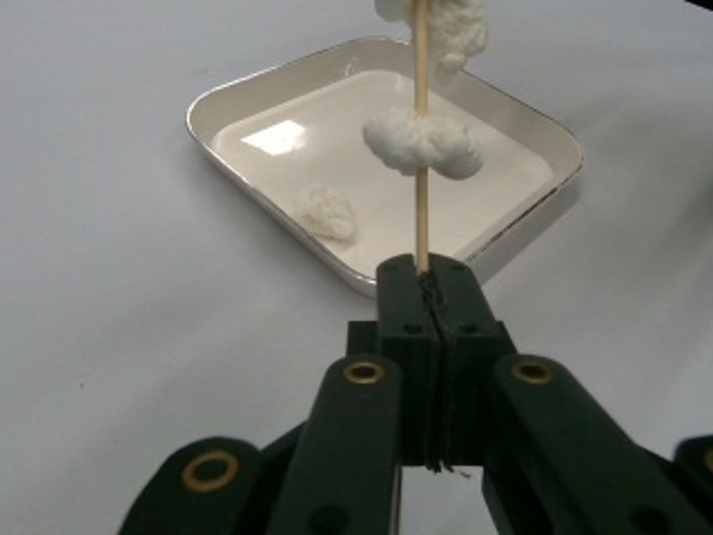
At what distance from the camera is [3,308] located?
0.167 meters

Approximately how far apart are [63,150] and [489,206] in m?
0.197

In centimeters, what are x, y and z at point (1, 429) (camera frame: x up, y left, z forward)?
(-4.7, 10.3, 14.1)

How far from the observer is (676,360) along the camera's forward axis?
7.00 inches

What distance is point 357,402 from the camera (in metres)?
0.065

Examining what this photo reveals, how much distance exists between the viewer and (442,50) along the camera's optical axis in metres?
0.131

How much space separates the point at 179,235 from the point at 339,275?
0.068 meters

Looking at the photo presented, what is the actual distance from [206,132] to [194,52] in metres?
0.093

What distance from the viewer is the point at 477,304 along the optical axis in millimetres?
88

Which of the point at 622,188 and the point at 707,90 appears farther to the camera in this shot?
the point at 707,90

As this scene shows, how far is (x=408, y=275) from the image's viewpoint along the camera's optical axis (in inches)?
3.94

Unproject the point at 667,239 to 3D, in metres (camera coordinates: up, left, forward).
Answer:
(0.013, -0.146, 0.221)

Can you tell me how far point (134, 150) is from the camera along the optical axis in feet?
0.743

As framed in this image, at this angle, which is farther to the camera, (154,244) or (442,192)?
(442,192)

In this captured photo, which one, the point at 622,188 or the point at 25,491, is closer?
the point at 25,491

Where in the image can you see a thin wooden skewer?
(422, 203)

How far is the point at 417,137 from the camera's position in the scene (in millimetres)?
95

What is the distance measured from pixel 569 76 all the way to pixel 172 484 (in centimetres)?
34.5
